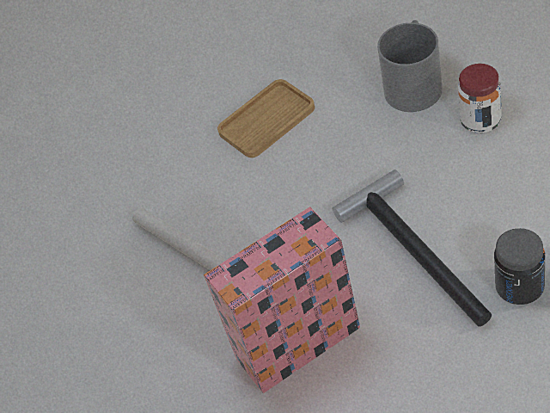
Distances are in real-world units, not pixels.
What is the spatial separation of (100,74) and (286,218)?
47.7 centimetres

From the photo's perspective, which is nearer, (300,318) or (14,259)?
(300,318)

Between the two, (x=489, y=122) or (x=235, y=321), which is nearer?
(x=235, y=321)

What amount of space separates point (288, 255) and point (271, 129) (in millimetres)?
447

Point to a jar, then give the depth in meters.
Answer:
[519,266], 1.483 meters

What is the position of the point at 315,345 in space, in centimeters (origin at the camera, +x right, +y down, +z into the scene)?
(5.4, 18.4, 153.8)

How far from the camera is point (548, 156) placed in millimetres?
1701

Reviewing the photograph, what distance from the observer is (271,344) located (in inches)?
58.06

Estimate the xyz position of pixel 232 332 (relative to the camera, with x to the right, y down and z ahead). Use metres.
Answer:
(-0.054, 0.161, 1.476)

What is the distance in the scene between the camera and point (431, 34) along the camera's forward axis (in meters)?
1.76

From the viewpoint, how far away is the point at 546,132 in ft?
5.67

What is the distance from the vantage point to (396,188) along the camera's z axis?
67.01 inches

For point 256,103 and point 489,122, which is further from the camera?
point 256,103

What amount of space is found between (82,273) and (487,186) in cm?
61.0

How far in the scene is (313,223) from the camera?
1440 mm

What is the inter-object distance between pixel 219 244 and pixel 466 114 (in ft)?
1.36

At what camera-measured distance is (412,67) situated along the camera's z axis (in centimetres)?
172.4

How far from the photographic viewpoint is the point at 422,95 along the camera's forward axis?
1.77 meters
